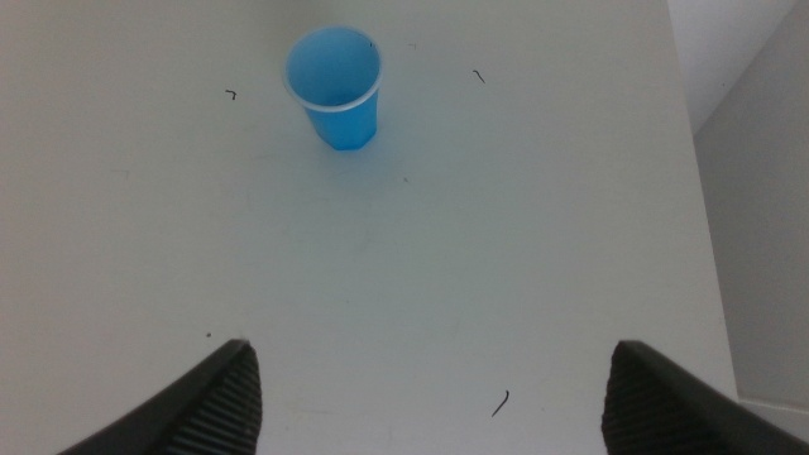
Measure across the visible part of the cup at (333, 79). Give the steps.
Physical size ≈ 9.2 cm
Edge pixels: (333, 27), (333, 147)
Size in the image = 147 - 27 = 120 px
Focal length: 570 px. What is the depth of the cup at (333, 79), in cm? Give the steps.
Distance = focal length * physical size / size in the image = 570 * 9.2 / 120 = 43.7 cm
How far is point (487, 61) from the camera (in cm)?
51.1
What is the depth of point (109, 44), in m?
0.533
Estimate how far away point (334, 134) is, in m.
0.441
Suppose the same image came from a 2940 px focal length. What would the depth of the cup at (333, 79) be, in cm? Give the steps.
Distance = focal length * physical size / size in the image = 2940 * 9.2 / 120 = 225.4 cm
